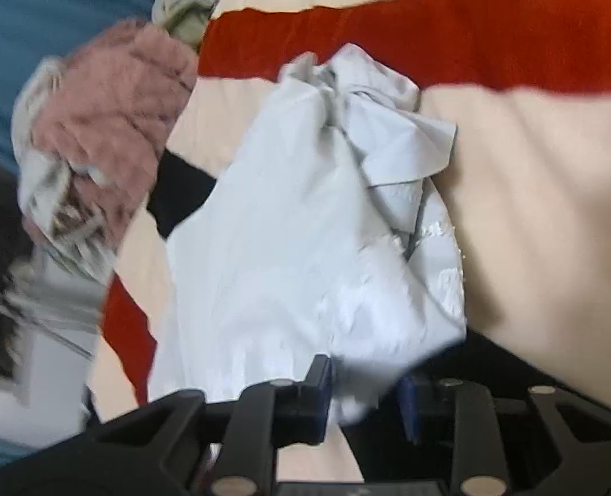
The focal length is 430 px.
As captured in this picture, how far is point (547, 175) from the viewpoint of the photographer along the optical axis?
133 millimetres

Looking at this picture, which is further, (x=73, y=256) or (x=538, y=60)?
(x=73, y=256)

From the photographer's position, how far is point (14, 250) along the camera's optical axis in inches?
63.31

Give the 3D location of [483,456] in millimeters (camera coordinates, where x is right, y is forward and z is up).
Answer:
(29, 61, -35)

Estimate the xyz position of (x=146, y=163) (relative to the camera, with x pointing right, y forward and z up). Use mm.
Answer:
(-391, 979, 205)

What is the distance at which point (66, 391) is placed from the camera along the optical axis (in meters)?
1.723

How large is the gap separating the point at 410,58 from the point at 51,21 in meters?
1.668

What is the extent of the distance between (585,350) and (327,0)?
1.155 ft

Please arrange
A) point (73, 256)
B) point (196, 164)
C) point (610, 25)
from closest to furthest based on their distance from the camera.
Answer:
point (610, 25), point (196, 164), point (73, 256)

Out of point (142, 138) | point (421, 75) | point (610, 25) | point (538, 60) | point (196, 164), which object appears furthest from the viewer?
point (142, 138)

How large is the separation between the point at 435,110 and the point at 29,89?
1362mm

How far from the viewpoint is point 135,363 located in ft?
1.582

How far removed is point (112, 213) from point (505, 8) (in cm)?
117.3

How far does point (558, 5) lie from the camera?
0.132 metres

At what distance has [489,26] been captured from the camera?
168 millimetres

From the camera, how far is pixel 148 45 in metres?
1.018

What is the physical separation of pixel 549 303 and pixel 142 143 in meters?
1.018

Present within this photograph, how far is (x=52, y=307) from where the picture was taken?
1.310m

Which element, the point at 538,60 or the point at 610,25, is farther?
the point at 538,60

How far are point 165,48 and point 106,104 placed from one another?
0.220 meters

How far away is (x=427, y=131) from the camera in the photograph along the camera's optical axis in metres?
0.162

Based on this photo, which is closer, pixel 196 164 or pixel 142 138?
pixel 196 164

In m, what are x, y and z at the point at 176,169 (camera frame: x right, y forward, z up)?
(-0.160, 0.502, 0.096)
